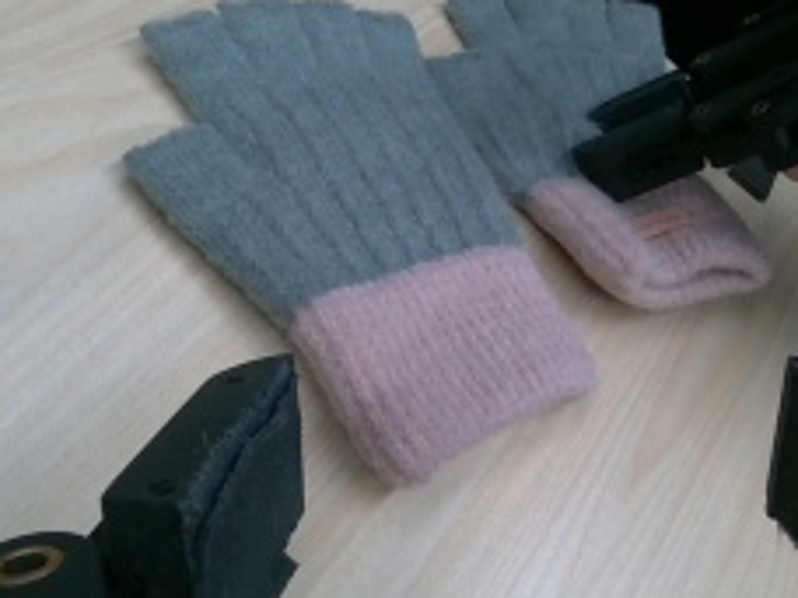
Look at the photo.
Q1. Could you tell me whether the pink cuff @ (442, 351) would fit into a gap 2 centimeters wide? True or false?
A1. false

